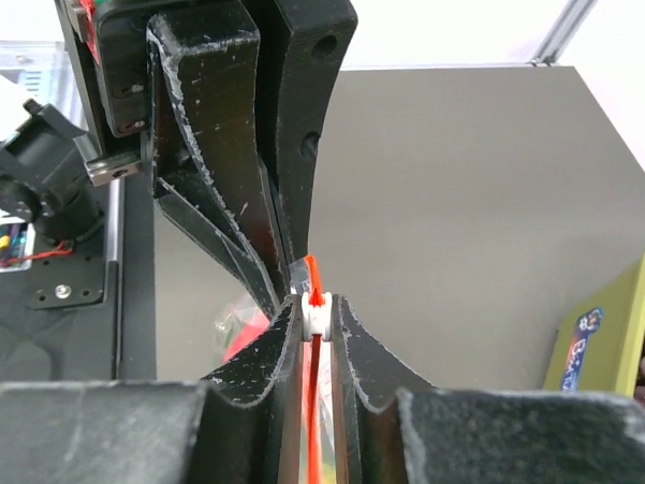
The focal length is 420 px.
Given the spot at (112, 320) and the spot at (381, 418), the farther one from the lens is the spot at (112, 320).
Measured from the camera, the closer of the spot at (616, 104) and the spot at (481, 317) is the spot at (481, 317).
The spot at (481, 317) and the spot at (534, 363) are 7.4 centimetres apart.
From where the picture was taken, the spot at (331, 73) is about 11.8 centimetres away.
